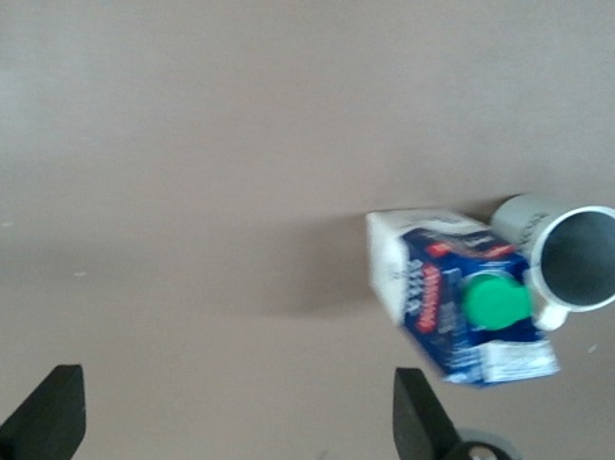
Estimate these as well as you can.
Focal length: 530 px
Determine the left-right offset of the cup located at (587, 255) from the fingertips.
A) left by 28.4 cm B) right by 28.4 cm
B
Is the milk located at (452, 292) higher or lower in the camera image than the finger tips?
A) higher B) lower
A
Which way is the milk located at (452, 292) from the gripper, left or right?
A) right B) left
A
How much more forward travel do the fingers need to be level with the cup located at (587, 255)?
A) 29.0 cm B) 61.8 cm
A
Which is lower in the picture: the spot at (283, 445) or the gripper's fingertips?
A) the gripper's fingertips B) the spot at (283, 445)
B
